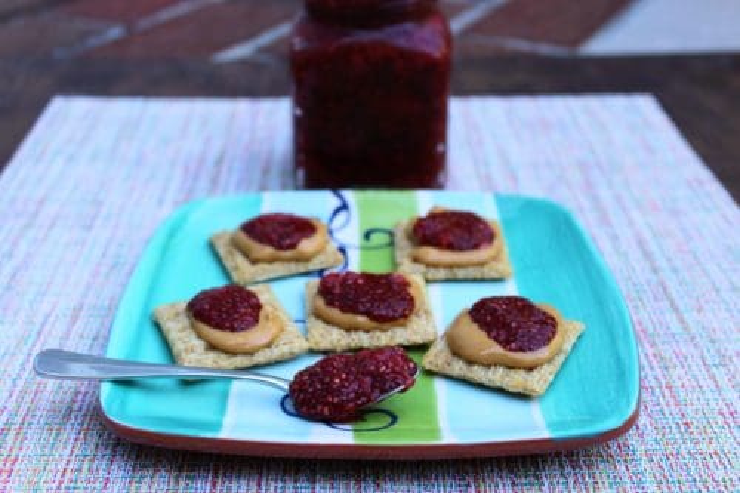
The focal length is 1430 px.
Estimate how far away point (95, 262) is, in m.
0.61
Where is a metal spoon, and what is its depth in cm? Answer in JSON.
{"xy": [138, 370], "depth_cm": 48.8}
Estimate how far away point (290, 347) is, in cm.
51.2
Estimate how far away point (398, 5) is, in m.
0.61
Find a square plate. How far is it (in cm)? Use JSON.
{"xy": [421, 409], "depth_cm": 48.3}
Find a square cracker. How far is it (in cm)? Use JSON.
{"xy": [502, 372], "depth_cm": 49.9}
